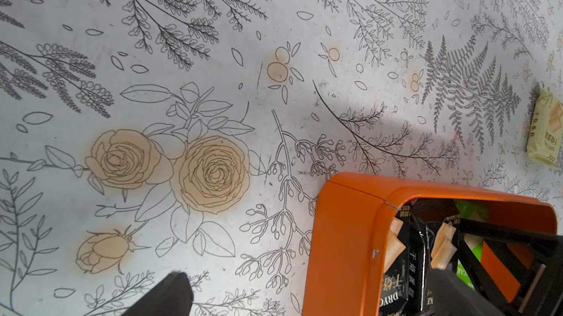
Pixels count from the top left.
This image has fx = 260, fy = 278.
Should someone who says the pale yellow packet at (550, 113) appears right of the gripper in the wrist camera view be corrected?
No.
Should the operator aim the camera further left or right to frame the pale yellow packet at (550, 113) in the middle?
Right.
